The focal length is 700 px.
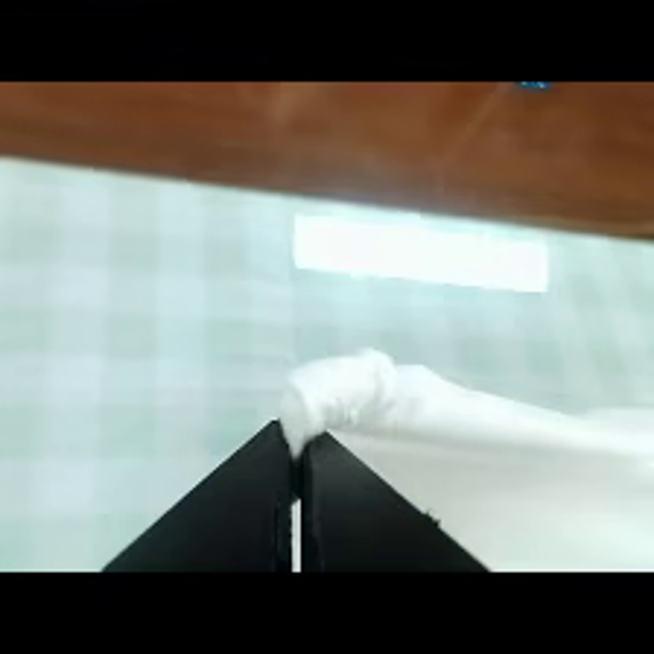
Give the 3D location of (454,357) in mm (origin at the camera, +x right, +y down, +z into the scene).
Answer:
(137, 18, 644)

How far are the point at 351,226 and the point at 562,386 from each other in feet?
0.83

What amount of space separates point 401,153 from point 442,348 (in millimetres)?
228

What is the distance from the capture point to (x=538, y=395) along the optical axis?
2.144ft

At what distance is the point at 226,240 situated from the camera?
61.6 cm

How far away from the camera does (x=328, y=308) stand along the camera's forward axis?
2.056ft

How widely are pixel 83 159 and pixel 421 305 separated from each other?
33.1 centimetres

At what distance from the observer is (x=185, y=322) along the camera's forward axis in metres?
0.56

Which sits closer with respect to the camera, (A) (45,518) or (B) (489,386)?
(A) (45,518)

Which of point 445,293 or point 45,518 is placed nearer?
point 45,518

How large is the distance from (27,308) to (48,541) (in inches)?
6.86

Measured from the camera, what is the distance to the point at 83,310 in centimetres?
54.0

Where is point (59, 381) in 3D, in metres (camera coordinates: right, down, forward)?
(-0.178, 0.031, 0.509)

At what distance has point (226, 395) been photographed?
552 millimetres

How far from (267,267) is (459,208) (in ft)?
0.76

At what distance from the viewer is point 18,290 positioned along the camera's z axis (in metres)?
0.53

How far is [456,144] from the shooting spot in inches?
30.59

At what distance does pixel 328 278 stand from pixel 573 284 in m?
0.28

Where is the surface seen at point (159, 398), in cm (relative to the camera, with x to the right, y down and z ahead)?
(-11.1, 4.6, 53.3)

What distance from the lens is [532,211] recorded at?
0.77 meters
